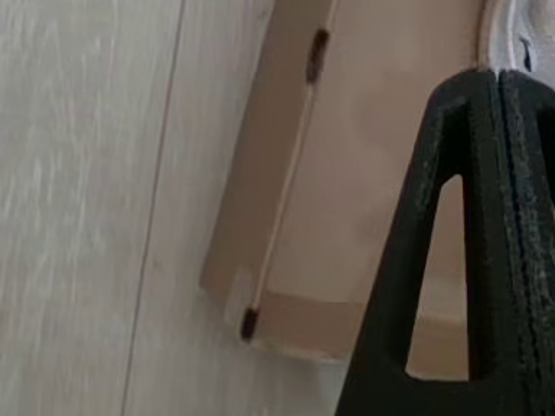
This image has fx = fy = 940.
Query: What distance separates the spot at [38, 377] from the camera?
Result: 60.2 centimeters
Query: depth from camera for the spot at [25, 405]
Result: 60.3 centimeters
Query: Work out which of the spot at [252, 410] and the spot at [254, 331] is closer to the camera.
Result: the spot at [254, 331]
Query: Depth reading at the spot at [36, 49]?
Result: 56.8 centimeters
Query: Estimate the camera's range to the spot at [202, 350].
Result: 62.6 centimeters
